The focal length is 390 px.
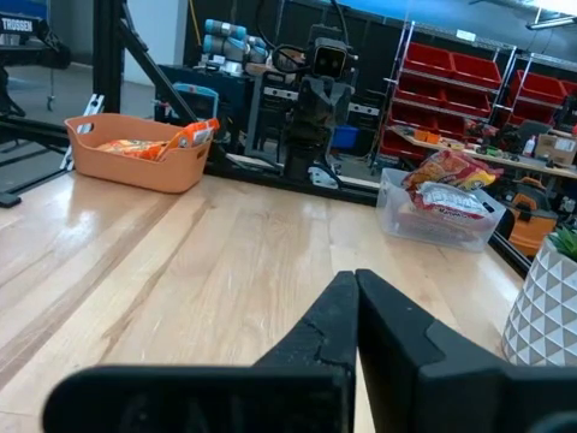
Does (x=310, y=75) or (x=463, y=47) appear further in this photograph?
(x=463, y=47)

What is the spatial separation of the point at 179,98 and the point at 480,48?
12.928ft

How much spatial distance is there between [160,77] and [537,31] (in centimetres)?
483.3

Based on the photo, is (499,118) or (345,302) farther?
(499,118)

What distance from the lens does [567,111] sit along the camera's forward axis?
11.259ft

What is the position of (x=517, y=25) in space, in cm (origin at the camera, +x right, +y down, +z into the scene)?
(248.9, -207.1, 405.0)

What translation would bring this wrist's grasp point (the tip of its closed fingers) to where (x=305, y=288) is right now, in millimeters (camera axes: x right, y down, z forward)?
(3, 61, 329)

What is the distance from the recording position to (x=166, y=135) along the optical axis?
70.6cm

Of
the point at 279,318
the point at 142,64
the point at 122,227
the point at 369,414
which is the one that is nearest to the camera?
the point at 369,414

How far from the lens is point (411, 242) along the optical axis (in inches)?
24.36

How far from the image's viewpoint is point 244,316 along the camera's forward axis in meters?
0.372

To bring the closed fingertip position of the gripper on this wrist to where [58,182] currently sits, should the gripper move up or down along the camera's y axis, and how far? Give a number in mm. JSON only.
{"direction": "up", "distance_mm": 68}

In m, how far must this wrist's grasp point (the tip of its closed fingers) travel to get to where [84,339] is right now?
0.280

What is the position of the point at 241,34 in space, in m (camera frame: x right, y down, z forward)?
(-0.312, -1.214, 2.619)

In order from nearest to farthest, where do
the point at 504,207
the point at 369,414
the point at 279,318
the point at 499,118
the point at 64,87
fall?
the point at 369,414 < the point at 279,318 < the point at 504,207 < the point at 499,118 < the point at 64,87

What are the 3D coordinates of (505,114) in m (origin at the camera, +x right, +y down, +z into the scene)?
(2.096, -0.980, 3.614)

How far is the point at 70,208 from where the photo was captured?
0.513 metres

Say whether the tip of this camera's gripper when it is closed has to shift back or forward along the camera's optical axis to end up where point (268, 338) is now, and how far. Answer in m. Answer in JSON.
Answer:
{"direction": "forward", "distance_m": 0.240}

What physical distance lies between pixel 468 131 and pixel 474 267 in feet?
10.113

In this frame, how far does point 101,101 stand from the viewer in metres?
0.697

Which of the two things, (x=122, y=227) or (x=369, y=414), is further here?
(x=122, y=227)

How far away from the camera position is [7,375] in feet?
0.888

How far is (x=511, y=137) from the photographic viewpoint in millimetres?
3288

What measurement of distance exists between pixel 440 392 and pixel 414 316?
25 mm

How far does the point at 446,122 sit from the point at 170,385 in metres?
3.961

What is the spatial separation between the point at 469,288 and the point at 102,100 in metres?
0.668

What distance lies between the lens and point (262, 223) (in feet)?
1.915
